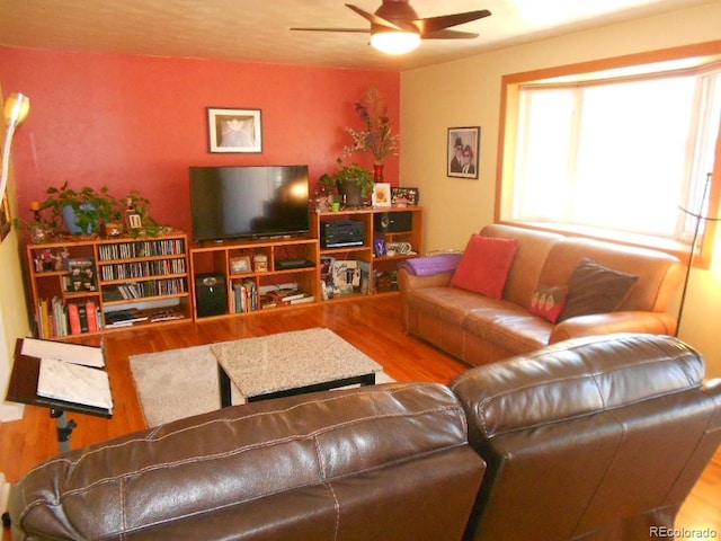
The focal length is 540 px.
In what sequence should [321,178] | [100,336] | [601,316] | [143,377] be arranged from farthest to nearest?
[321,178], [100,336], [143,377], [601,316]

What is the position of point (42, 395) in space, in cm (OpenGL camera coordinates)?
(-90, -35, -152)

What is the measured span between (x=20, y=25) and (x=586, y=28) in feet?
12.7

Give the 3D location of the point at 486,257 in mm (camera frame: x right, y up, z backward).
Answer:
(984, 102, -4219)

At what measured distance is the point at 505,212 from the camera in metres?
4.80

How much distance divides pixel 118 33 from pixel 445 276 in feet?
10.1

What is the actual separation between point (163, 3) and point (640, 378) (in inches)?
122

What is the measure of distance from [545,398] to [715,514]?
173 cm

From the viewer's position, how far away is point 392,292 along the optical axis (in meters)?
5.86

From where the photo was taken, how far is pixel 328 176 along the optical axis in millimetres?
5578

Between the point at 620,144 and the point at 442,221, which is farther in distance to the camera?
the point at 442,221

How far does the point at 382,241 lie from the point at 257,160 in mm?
1530

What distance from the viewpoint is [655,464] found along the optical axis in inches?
53.5

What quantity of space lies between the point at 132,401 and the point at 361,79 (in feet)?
13.1

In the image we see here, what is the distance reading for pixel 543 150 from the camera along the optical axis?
468cm

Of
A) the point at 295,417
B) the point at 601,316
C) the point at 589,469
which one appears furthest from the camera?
the point at 601,316

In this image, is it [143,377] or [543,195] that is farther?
[543,195]

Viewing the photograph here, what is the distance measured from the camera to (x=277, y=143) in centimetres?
548

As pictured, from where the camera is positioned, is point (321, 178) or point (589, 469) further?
point (321, 178)

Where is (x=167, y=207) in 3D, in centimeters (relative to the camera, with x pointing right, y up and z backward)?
(-184, 60, -513)

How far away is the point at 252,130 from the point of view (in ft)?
17.5

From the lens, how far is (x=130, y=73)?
4770 millimetres

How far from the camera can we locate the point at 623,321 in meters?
2.99
